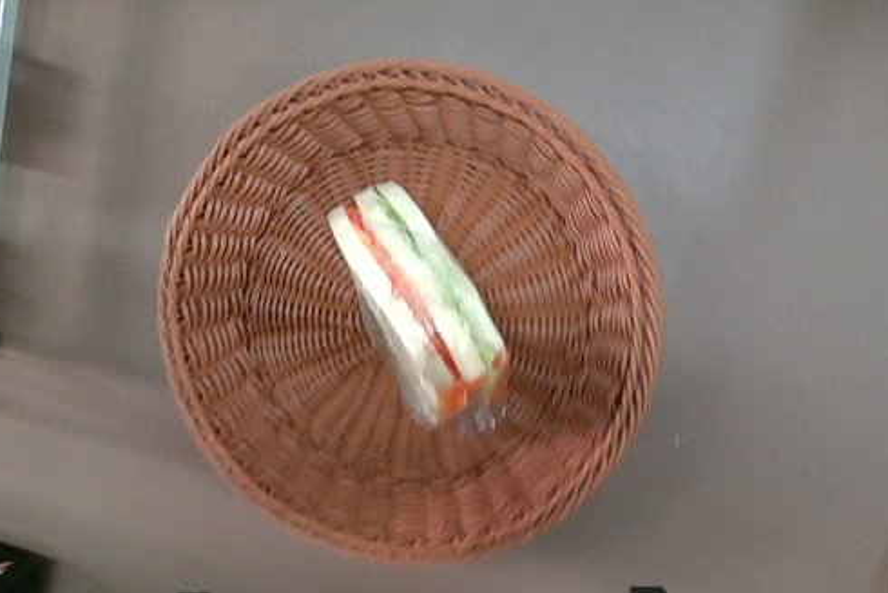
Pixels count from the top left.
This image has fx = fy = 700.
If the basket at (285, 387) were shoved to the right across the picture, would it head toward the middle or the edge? The middle.
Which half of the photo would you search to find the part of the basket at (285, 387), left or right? Left.
